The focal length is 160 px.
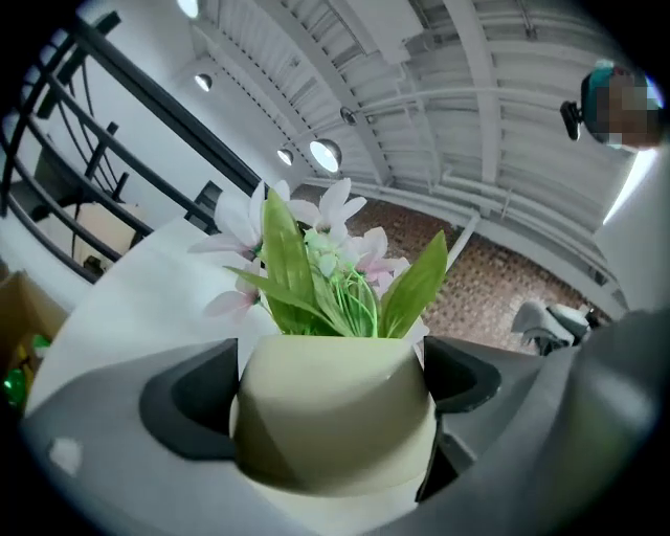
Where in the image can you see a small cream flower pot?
(333, 420)

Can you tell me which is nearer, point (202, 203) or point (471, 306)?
point (471, 306)

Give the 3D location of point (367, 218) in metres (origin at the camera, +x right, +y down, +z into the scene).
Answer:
(0.610, -0.804, 2.754)

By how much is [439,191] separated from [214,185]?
19.638 ft

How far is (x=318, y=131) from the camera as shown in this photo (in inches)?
121.67

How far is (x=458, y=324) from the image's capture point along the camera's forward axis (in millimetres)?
1298

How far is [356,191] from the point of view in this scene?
334.1 cm

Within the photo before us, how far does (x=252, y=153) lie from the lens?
411.3cm

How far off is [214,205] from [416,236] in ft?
19.39

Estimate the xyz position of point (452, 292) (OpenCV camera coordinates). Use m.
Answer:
(1.292, 0.327, 1.470)

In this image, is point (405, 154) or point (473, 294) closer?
point (473, 294)

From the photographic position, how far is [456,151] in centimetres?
142.8

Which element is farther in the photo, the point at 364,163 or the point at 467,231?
the point at 364,163

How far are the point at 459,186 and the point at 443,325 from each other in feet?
5.88

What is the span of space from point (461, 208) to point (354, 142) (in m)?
2.38

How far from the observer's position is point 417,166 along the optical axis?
218.4 centimetres

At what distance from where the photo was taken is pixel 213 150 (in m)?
0.36

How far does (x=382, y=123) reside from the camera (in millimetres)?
1872
